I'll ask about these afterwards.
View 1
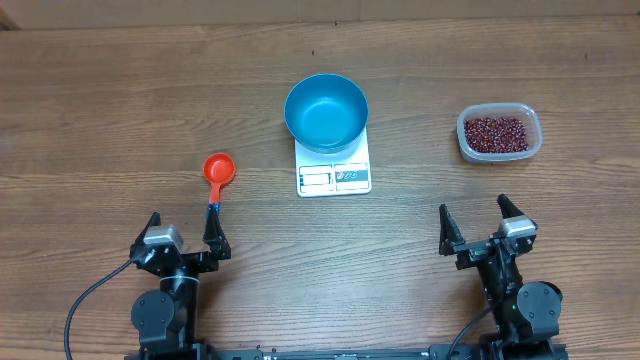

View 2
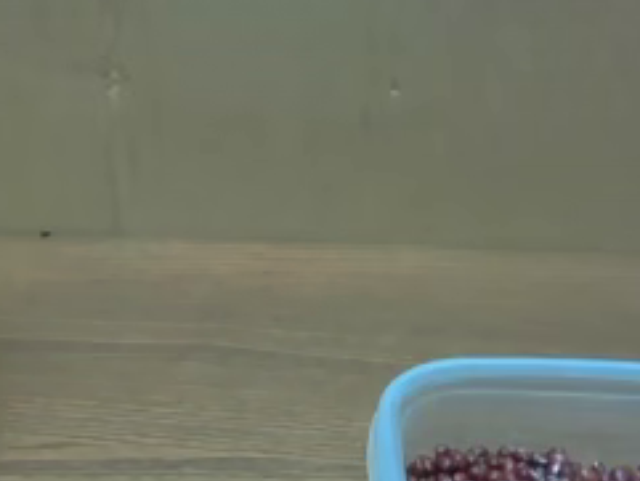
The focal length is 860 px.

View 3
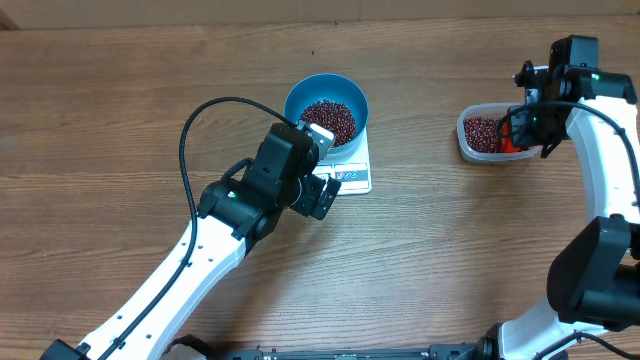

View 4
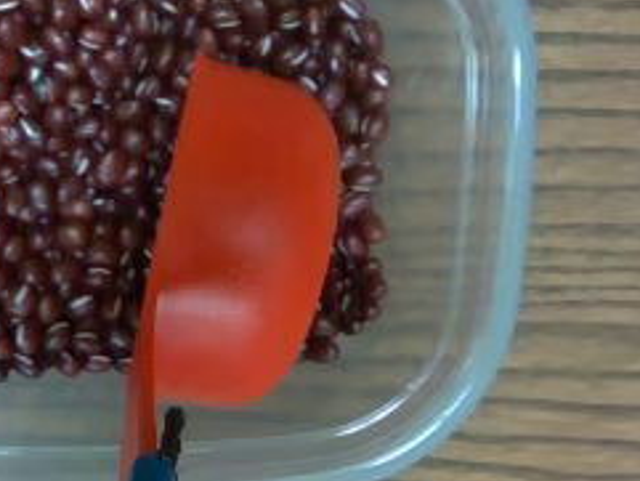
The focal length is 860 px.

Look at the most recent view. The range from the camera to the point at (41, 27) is 17cm.
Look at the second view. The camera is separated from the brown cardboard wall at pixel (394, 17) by 57cm.
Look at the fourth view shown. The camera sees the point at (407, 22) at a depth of 22cm.
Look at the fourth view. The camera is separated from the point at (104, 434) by 22cm.
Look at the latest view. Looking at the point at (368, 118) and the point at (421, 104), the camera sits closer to the point at (368, 118).
